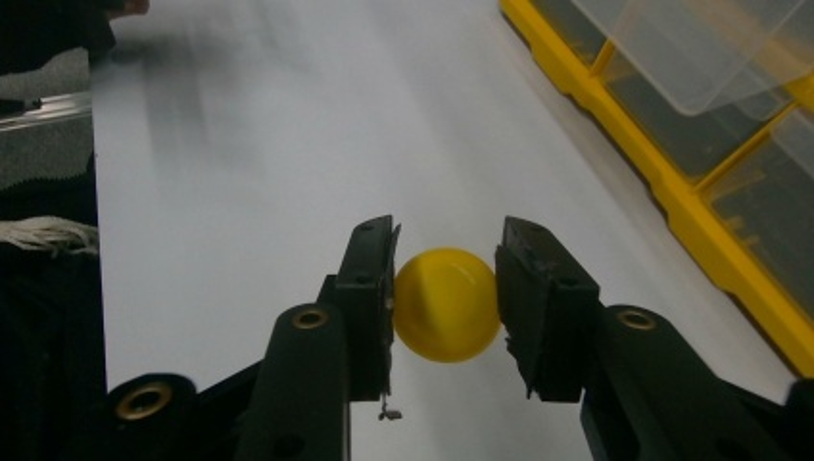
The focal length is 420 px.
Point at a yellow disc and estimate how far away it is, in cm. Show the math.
Pixel: (444, 310)
Opposite edges: (446, 248), (446, 362)
Apparent span = 362 - 248 = 114 px
True span ≈ 2.4 cm
Distance from the camera = focal length · true span / apparent span = 420 · 2.4 / 114 = 8.8 cm
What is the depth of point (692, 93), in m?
0.183
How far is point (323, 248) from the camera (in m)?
0.271
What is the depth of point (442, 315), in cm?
8.4
